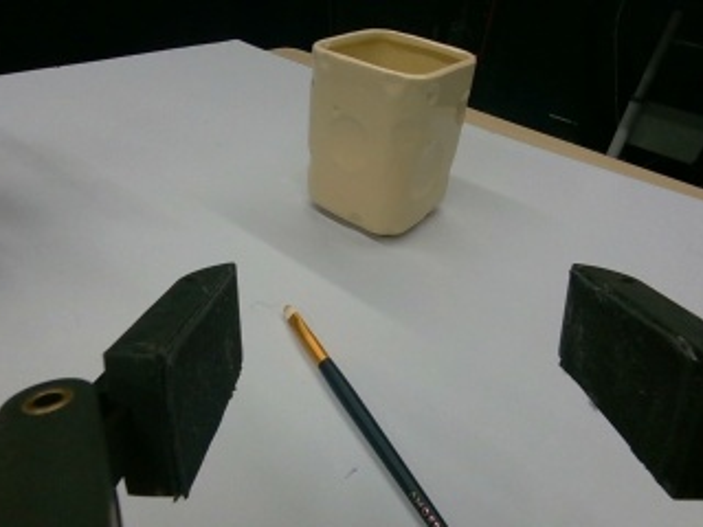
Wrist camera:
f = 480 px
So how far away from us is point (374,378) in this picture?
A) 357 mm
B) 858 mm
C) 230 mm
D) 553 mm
C

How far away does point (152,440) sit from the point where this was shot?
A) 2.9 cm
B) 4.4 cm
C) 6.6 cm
C

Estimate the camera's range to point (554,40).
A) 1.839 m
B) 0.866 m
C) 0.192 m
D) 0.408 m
A

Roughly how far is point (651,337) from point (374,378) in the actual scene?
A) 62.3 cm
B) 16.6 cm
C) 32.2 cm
B

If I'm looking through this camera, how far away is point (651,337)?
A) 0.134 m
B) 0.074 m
B

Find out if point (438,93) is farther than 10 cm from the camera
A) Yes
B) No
A

